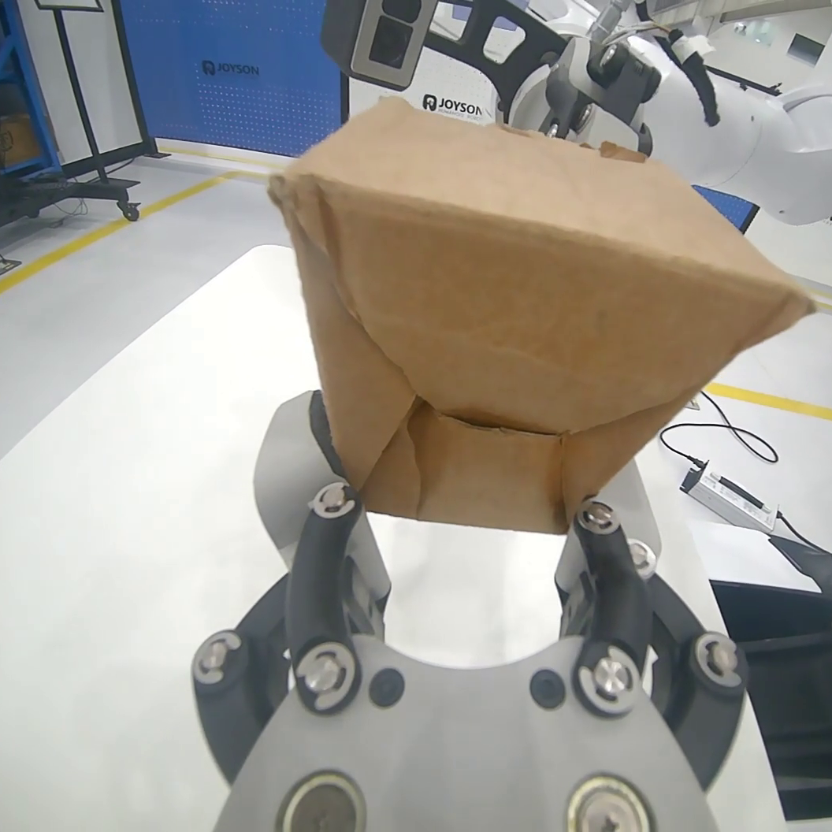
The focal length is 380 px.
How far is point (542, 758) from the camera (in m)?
0.048
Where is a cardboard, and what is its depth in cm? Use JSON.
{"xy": [516, 304], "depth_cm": 5.5}
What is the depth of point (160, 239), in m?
1.738
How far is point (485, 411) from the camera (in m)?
0.075
